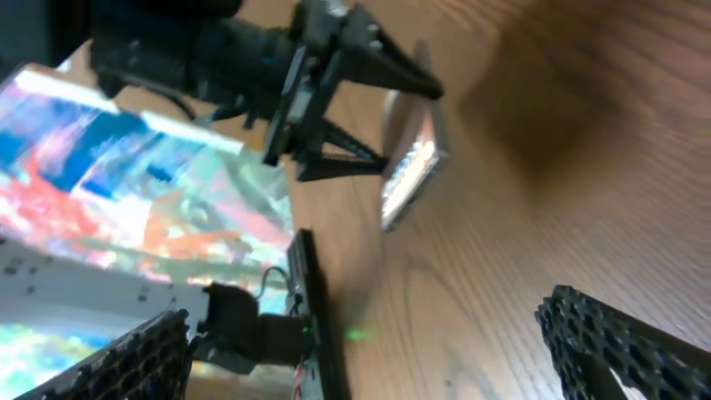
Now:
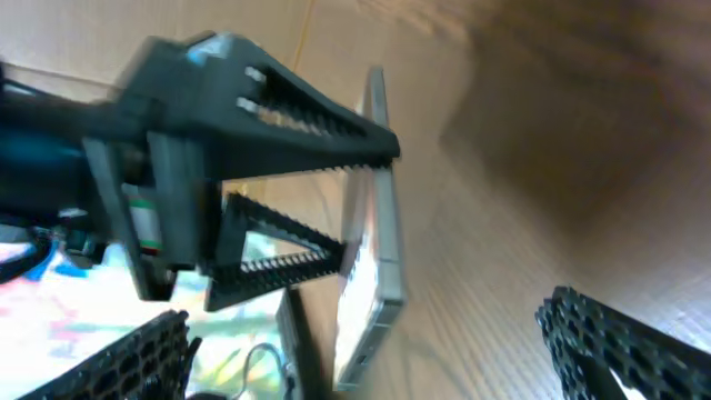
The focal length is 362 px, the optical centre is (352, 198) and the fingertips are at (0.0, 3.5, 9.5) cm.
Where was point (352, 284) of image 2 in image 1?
[403, 166]
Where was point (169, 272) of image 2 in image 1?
[283, 149]
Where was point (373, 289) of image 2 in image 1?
[431, 153]
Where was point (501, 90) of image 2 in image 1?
[515, 78]
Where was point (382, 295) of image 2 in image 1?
[438, 154]
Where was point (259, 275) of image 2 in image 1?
[335, 161]
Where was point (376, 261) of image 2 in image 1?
[433, 142]
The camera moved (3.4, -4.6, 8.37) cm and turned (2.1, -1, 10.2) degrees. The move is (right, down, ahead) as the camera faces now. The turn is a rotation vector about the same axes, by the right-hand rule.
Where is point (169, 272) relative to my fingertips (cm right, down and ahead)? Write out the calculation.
In image 1: (283, 149)
Lens distortion: small
Without the rotation = (283, 149) rotated by (-2.1, 1, -10.2) degrees = (283, 175)
Disparity in x = 283 - 169 = 114 px
Pixels from centre = 283 - 352 = -69 px
Depth = (focal length * move right - pixels from centre * move ahead) / disparity = (362 * 3.4 - (-69) * 8.37) / 114 = (1230.8 - (-577.53)) / 114 = 1808.33 / 114 = 15.9 cm
Right of the camera = (x - centre x) * depth / focal length = (169 - 352) * 15.9 / 362 = -8.0 cm
Down from the camera = (y - centre y) * depth / focal length = (272 - 198) * 15.9 / 362 = 3.3 cm
From the fingertips = (right, down, depth) - fingertips = (-8.0, 3.3, 15.9) - (0.0, 3.5, 9.5) = (-8.0, -0.2, 6.4) cm
Between the fingers? no
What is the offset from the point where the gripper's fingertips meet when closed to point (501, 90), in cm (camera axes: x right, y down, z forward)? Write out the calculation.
In image 1: (515, 78)
Lens distortion: small
Without the rotation = (515, 78) rotated by (-2.1, 1, -10.2) degrees = (498, 64)
Disparity in y = 64 - 90 = -26 px
Pixels from centre = 64 - 198 = -134 px
Depth = (focal length * move down - pixels from centre * move ahead) / disparity = (362 * (-4.6) - (-134) * 8.37) / (-26) = (-1665.2 - (-1121.58)) / (-26) = -543.62 / (-26) = 20.9 cm
Right of the camera = (x - centre x) * depth / focal length = (501 - 352) * 20.9 / 362 = 8.6 cm
Down from the camera = (y - centre y) * depth / focal length = (90 - 198) * 20.9 / 362 = -6.2 cm
From the fingertips = (right, down, depth) - fingertips = (8.6, -6.2, 20.9) - (0.0, 3.5, 9.5) = (8.6, -9.7, 11.4) cm
Between the fingers? no
